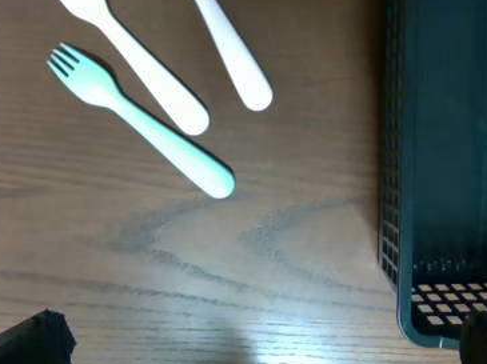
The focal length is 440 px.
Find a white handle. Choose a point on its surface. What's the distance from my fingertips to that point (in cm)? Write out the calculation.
Where the fingertips would meet: at (256, 336), depth ~ 9.5 cm
White handle: at (175, 98), depth ~ 30.6 cm
Ahead = object depth - fingertip depth = 30.6 - 9.5 = 21.1 cm
Right of the fingertips ~ -6.0 cm
Down from the fingertips ~ -9.4 cm
Total distance = sqrt(ahead**2 + right**2 + down**2) = sqrt(21.1**2 + (-6.0)**2 + (-9.4)**2) = 23.9 cm
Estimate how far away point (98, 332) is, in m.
0.324
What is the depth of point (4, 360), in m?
0.074
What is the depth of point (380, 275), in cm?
32.7
